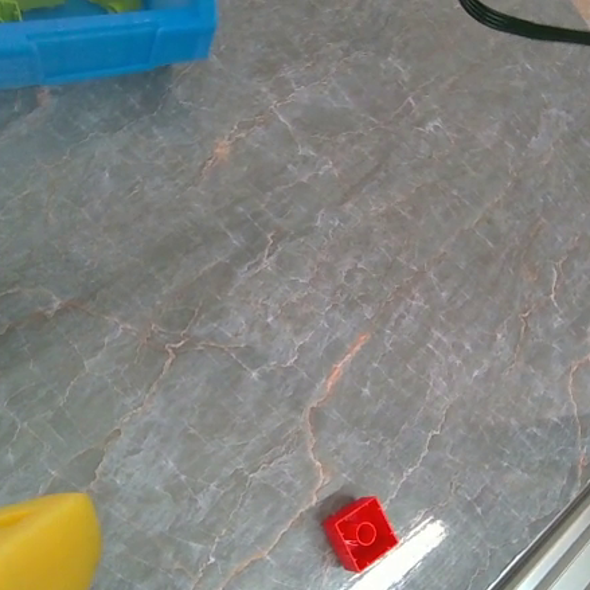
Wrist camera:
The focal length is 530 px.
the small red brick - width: 3.7 cm
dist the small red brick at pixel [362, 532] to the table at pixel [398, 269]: 19.5 cm
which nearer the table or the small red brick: the small red brick
